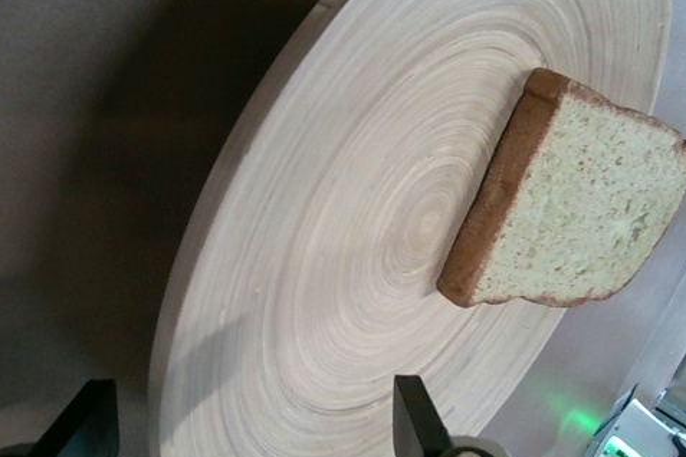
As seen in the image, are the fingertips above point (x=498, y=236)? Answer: No.
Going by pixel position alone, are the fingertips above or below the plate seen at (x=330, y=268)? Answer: Below.
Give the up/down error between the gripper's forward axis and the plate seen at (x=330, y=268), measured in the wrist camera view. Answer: Up 2.7 cm.
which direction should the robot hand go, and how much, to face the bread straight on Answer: Right 14.9 cm, up 4.9 cm.
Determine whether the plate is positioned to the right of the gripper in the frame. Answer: Yes.
